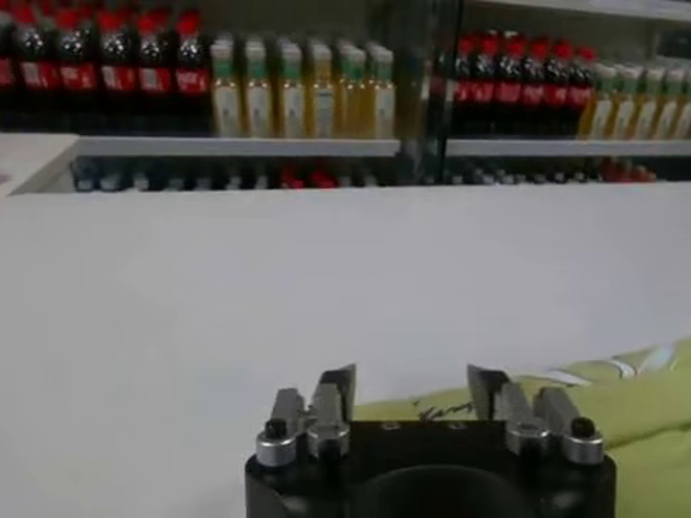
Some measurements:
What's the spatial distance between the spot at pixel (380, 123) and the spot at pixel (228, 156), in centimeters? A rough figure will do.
Just about 41 centimeters.

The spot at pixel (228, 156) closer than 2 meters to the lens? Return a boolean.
True

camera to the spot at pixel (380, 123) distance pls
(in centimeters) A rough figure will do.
112 centimeters or so.

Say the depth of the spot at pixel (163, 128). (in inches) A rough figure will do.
41 inches or so.

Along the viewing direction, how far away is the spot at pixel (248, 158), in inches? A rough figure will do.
Its depth is about 49 inches.

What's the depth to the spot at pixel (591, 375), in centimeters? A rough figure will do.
Around 31 centimeters.

